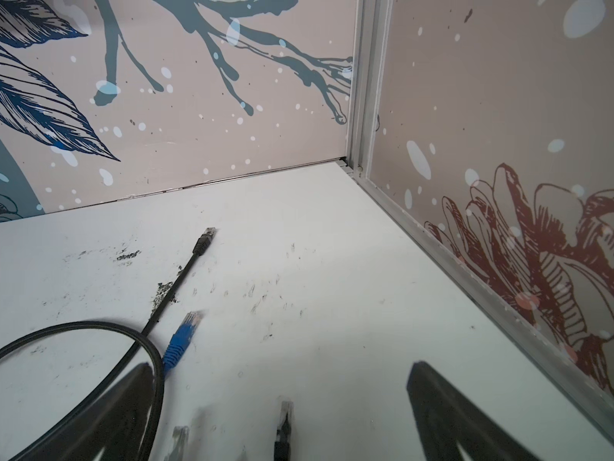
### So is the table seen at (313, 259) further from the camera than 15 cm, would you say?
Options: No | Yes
Yes

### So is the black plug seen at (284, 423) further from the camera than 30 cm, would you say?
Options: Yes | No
No

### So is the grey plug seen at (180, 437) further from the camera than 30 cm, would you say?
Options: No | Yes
No

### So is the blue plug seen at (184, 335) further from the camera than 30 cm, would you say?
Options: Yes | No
No

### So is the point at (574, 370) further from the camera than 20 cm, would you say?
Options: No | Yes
Yes

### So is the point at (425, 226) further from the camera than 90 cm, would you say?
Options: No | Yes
No

